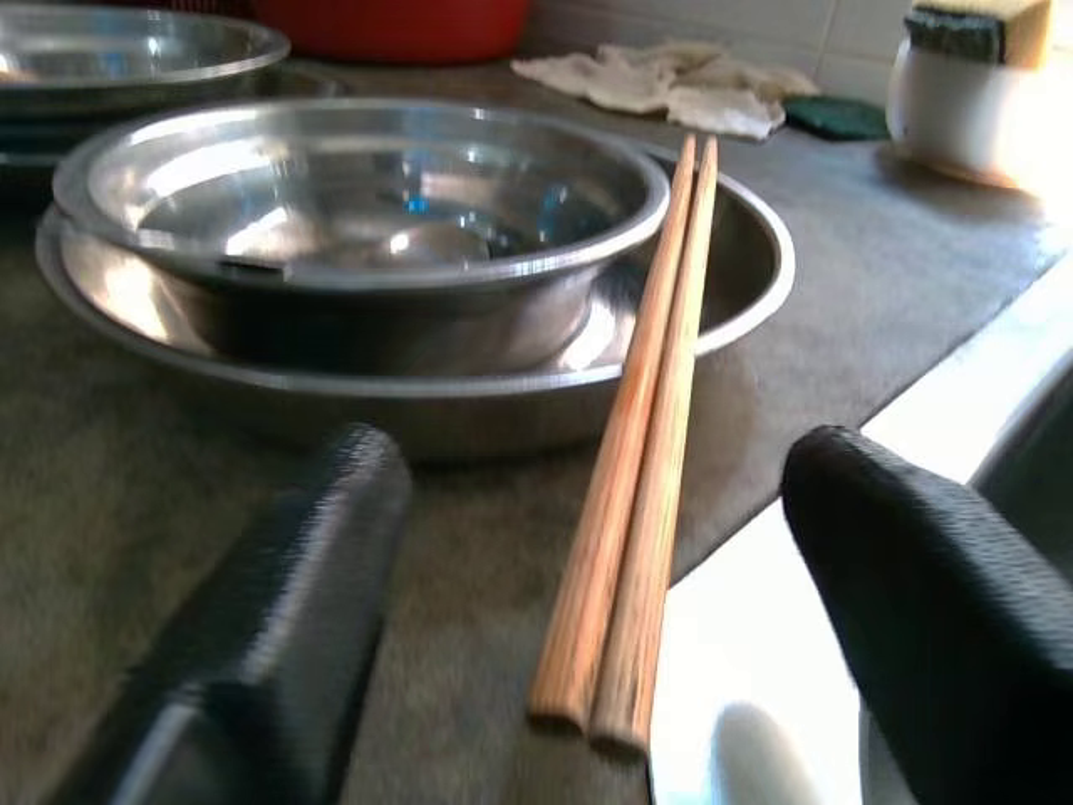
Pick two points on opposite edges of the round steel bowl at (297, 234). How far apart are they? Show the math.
True span ≈ 10.9 cm
Edges: (83, 229), (638, 243)
Span in pixels = √((638 - 83)² + (243 - 229)²) = 555 px
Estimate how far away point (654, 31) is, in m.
0.597
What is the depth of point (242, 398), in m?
0.123
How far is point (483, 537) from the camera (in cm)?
13.2
